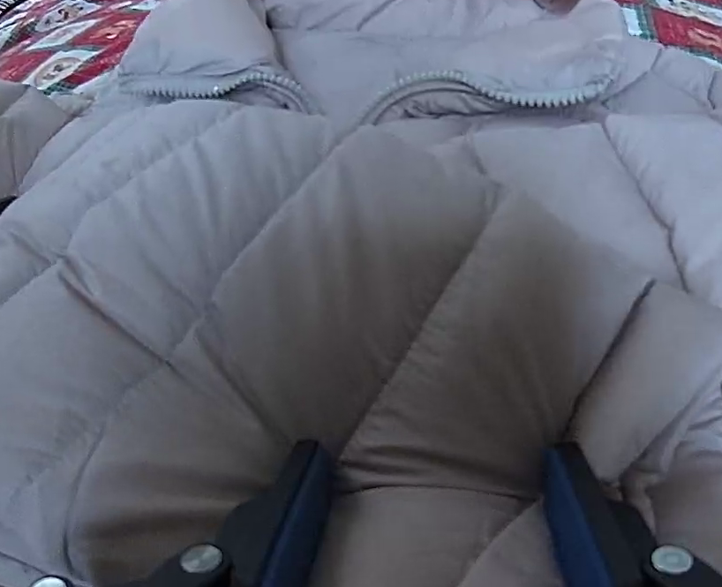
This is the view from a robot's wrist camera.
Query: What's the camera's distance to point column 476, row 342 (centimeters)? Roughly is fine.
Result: I'd estimate 11 centimeters.
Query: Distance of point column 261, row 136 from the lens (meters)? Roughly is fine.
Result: 0.15 meters from the camera.
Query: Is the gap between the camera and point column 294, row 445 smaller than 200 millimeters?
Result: Yep.
